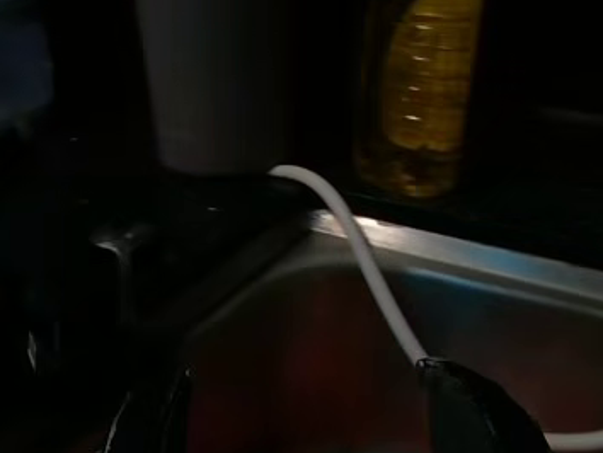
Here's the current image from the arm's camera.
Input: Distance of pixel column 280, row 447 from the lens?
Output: 494 mm.
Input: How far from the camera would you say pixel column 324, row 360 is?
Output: 475 mm.
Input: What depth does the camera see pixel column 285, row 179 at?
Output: 516 mm.
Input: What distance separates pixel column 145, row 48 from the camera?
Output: 498 mm.
